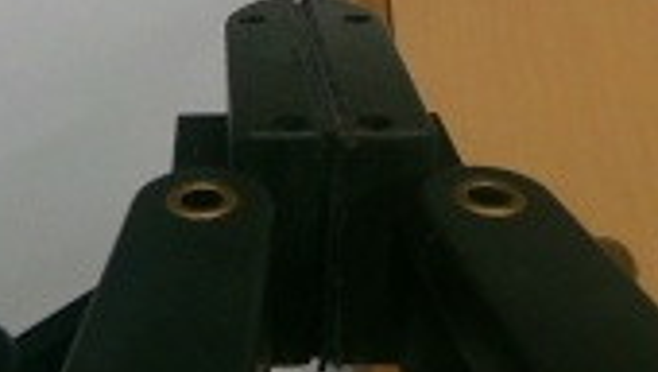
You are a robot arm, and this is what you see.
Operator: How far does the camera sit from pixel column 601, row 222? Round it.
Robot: 17 cm
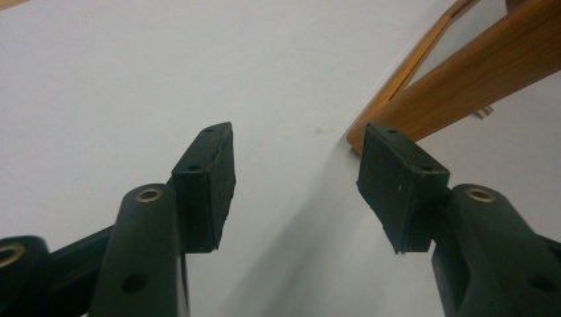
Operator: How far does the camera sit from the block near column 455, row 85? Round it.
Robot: 11 cm
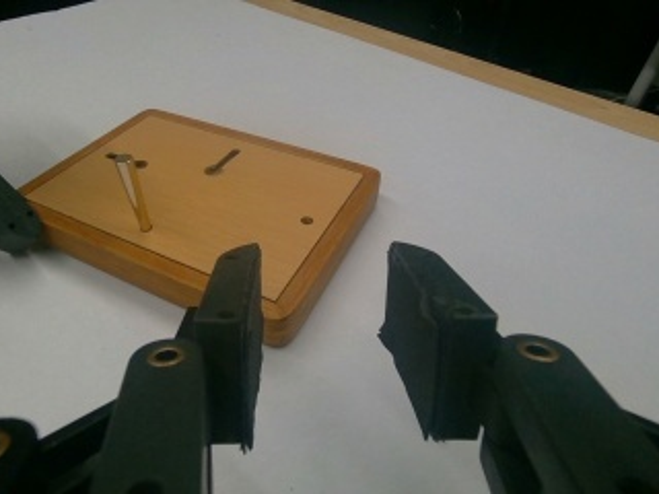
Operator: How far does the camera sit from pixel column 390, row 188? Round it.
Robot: 28 cm
